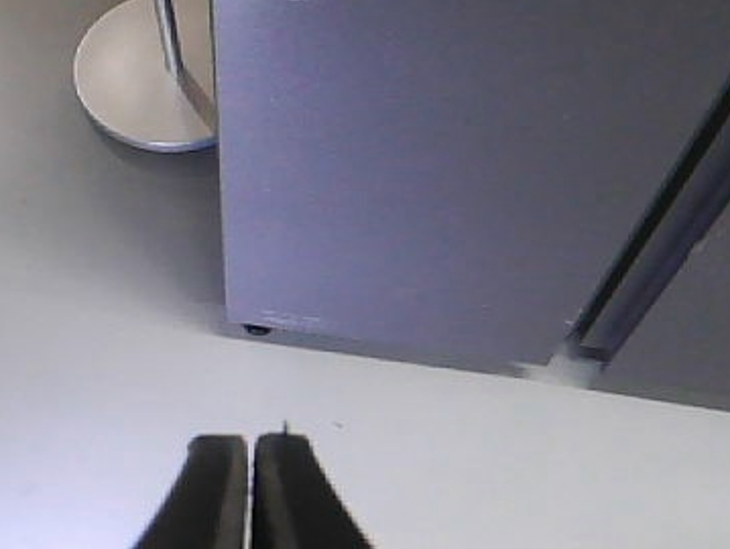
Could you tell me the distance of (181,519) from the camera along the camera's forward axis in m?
0.094

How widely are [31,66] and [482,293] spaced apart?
2.394 feet

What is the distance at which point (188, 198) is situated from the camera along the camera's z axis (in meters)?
1.260

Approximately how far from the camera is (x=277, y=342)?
118.3cm

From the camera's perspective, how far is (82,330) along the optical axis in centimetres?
116.5

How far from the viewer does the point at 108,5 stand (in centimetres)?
140.8

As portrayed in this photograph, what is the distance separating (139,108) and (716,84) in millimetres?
774

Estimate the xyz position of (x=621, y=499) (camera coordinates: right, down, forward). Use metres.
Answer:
(0.272, 0.243, 1.128)

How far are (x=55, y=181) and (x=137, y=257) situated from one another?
15.9 cm

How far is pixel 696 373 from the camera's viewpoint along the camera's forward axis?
3.689ft

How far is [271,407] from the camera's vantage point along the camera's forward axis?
3.740 feet

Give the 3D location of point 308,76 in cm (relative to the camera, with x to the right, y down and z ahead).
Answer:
(-4.4, -15.1, 76.3)

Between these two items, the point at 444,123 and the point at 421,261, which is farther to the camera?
the point at 421,261

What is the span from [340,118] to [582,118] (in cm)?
18.4

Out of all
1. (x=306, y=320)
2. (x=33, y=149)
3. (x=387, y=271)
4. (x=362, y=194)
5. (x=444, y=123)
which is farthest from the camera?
(x=33, y=149)

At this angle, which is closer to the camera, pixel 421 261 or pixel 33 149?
pixel 421 261

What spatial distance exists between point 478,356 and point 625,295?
0.579ft

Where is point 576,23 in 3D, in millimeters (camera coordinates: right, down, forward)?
(141, -170, 698)

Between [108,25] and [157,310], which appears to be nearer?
[157,310]

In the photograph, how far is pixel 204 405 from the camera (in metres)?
1.134

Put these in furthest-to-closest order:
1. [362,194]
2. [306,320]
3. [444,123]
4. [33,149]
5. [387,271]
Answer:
1. [33,149]
2. [306,320]
3. [387,271]
4. [362,194]
5. [444,123]

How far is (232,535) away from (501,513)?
3.461 ft

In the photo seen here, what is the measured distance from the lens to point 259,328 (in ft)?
3.887
